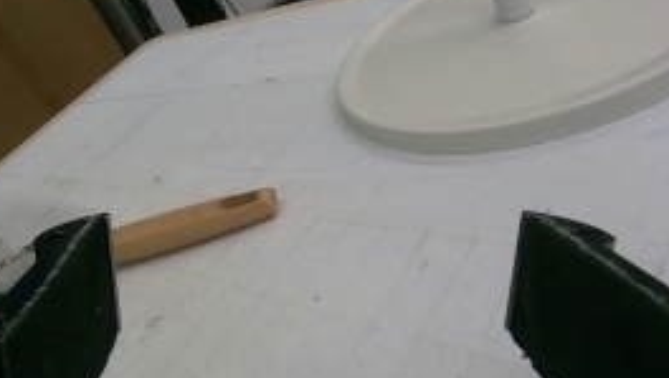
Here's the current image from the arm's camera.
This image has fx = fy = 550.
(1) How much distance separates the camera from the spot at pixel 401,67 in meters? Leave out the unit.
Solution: 0.33
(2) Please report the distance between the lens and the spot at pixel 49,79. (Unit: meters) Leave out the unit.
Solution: 1.86
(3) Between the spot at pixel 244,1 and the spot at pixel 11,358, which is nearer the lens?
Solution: spot at pixel 11,358
